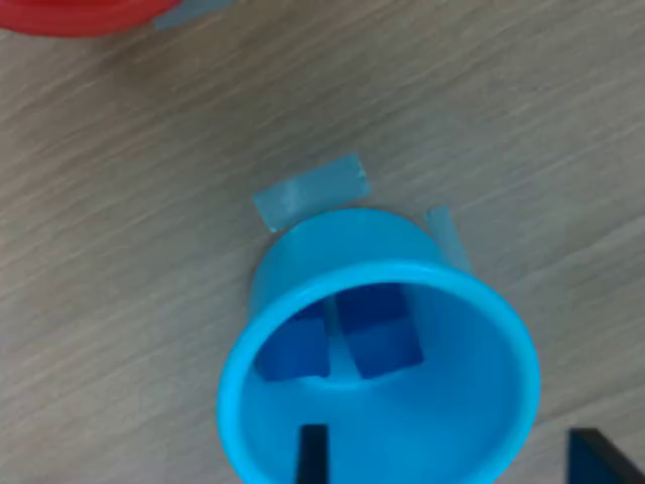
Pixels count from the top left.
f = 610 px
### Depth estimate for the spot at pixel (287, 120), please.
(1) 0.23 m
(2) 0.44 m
(1)

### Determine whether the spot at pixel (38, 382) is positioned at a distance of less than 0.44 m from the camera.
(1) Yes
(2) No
(1)

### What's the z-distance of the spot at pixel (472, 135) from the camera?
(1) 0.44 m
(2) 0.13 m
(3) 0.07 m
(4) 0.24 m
(4)

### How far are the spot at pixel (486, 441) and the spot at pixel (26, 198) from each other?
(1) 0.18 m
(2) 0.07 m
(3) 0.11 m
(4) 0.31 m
(1)

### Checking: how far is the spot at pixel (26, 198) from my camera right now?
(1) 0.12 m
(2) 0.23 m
(2)

